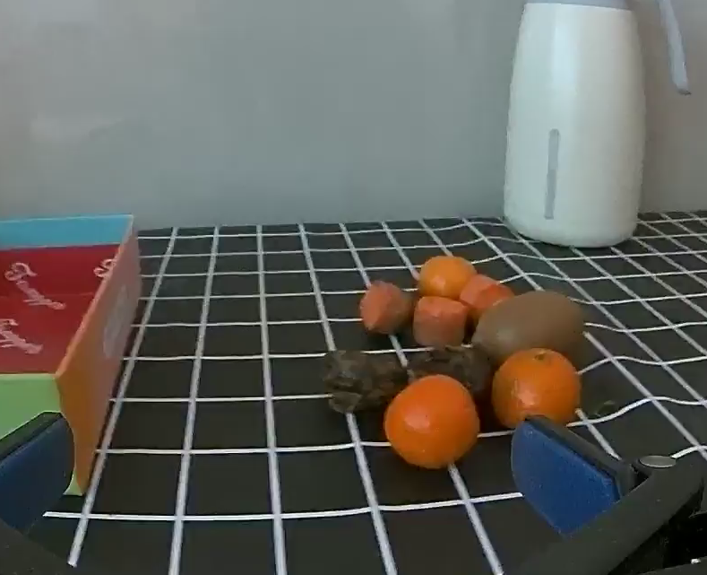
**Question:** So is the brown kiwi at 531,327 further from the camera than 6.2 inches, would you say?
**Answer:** Yes.

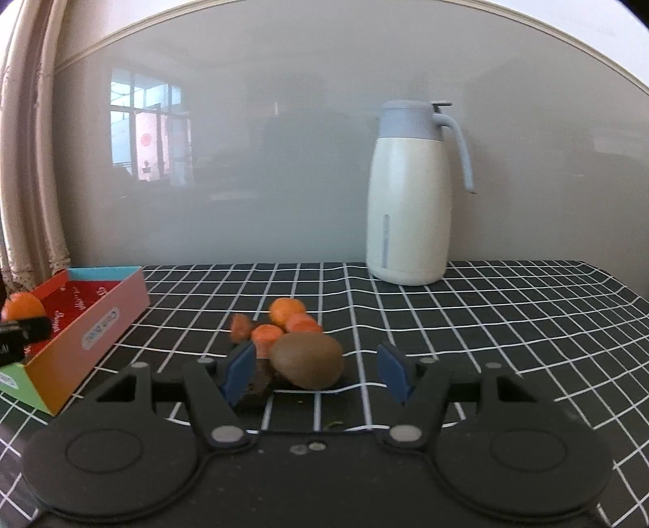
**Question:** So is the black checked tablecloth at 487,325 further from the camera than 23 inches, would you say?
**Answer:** No.

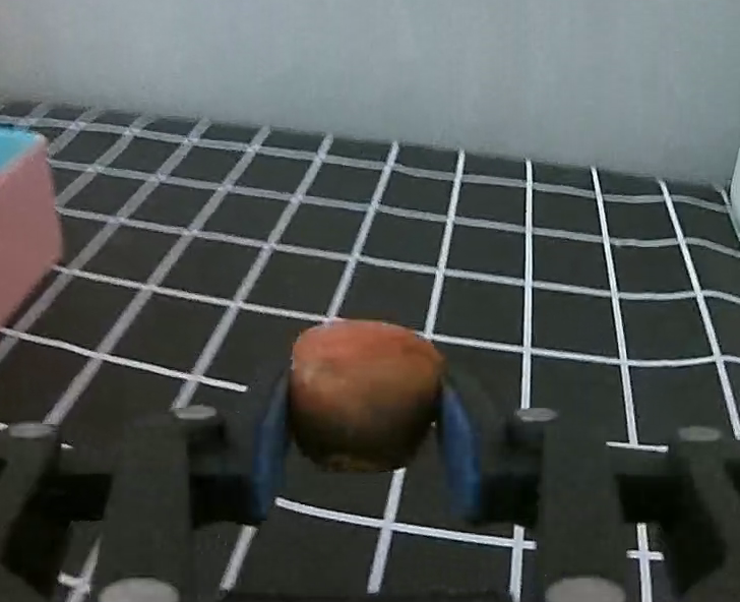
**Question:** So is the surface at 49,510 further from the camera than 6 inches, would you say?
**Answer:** No.

